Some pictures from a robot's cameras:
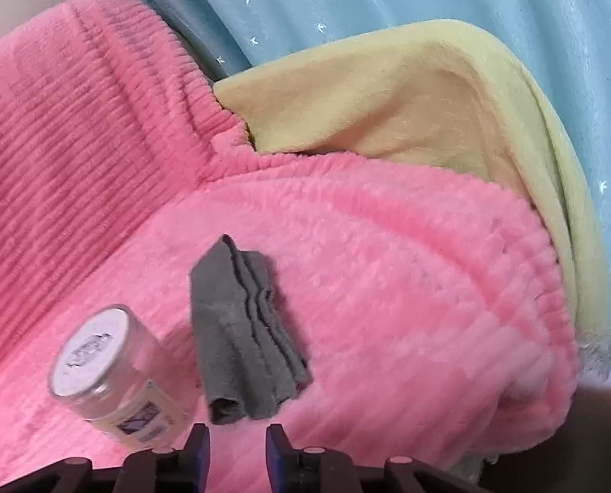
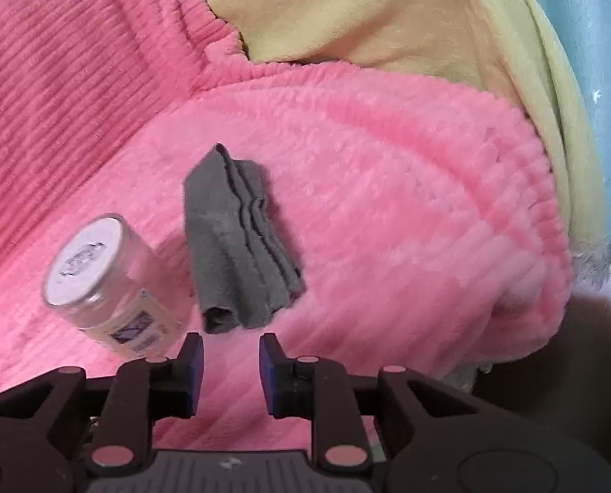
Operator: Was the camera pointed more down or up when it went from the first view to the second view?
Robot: Down
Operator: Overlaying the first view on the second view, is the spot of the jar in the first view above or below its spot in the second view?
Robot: Below
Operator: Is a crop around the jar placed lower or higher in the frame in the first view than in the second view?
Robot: Lower
